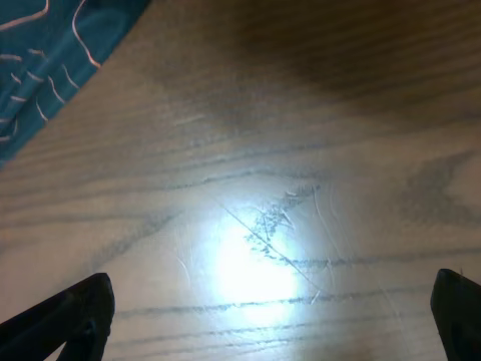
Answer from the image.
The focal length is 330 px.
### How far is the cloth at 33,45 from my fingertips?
17.2 cm

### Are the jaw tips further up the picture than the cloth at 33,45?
no

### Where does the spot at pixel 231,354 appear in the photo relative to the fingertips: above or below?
below

